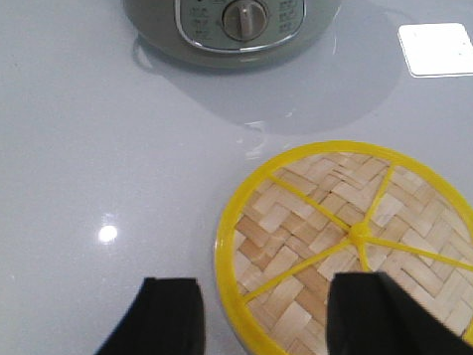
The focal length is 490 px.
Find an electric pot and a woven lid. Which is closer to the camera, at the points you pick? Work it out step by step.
Electric pot: pixel (213, 8), depth ≈ 43.6 cm
Woven lid: pixel (330, 209), depth ≈ 39.1 cm
Comparison: 39.1 < 43.6
Closer: woven lid
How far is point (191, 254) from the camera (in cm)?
41.0
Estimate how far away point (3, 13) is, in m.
0.583
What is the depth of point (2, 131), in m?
0.482
